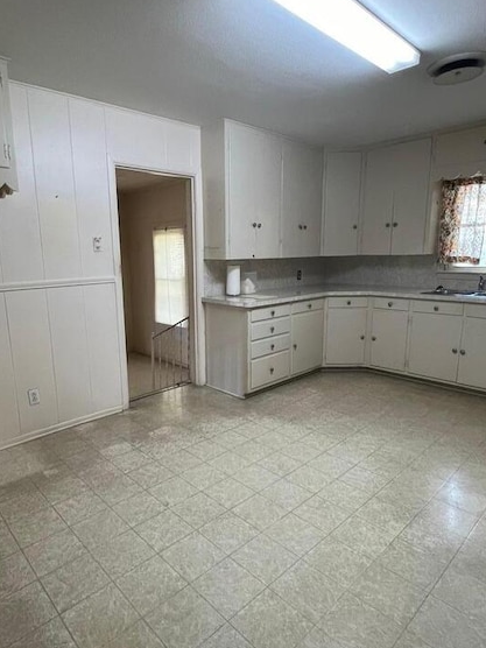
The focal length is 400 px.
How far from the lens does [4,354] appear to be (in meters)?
2.73

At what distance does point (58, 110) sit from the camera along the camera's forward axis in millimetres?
2832

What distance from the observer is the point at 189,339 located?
4217 millimetres

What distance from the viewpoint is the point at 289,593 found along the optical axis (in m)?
1.68

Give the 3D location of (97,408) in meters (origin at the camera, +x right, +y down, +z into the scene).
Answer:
(-1.29, 0.74, 3.34)

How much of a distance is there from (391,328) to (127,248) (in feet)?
12.0

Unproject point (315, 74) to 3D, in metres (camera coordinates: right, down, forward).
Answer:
(0.45, -1.62, 2.67)

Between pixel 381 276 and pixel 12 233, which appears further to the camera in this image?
pixel 381 276

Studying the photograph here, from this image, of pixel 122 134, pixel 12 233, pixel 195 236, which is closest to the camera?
pixel 12 233

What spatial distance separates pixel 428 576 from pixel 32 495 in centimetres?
214

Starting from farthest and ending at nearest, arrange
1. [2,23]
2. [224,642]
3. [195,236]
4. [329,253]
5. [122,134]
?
[329,253]
[195,236]
[122,134]
[2,23]
[224,642]

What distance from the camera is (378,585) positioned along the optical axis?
1749 mm

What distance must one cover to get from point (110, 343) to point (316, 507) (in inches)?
83.6

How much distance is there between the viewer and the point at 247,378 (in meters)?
3.81

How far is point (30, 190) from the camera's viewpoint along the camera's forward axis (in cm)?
275

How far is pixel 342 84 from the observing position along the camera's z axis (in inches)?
113

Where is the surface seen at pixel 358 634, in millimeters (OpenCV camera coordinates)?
(429, 1179, 1520)

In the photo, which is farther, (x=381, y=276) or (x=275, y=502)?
(x=381, y=276)

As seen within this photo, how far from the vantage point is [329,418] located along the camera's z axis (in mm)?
3436

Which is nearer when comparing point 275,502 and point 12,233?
point 275,502

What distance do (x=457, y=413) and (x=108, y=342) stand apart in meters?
3.10

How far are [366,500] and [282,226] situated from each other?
294 cm

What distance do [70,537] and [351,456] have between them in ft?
6.15
